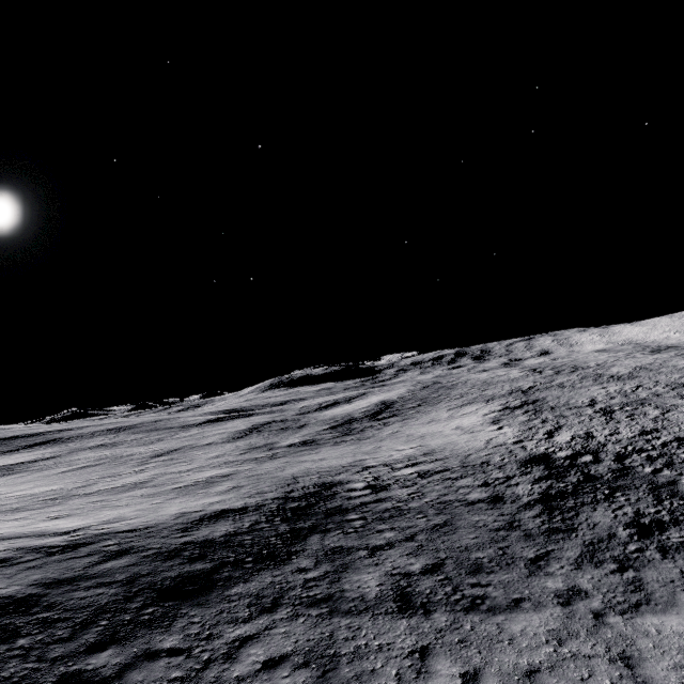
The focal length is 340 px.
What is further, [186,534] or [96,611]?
[186,534]

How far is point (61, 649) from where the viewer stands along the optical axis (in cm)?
780

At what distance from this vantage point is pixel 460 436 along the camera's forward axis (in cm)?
2884

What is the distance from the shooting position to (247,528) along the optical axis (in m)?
14.5

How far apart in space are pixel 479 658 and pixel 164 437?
178 feet

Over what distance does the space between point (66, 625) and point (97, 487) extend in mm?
18348

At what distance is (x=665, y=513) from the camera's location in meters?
12.9

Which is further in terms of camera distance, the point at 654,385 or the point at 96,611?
the point at 654,385

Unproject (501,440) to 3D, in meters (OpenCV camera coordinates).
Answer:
(11.90, 7.36, 25.47)

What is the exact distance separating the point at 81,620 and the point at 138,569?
2583mm

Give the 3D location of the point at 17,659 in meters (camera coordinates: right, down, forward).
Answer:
(-7.07, 6.93, 7.46)

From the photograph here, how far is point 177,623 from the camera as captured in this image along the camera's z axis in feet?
28.7

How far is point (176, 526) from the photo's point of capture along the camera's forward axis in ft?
49.7

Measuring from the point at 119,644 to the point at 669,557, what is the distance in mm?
15417

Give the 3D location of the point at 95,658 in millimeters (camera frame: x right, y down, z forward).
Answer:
(-5439, 6996, 7551)

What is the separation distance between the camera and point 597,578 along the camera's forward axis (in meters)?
9.88

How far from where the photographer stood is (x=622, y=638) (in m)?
7.76

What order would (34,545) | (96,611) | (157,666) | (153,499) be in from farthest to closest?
(153,499), (34,545), (96,611), (157,666)

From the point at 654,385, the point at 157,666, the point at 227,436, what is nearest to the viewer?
the point at 157,666

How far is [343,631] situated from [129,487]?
2035 centimetres

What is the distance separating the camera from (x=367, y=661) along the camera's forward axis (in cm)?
747

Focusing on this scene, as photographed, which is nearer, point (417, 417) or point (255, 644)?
point (255, 644)

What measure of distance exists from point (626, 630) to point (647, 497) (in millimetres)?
8801
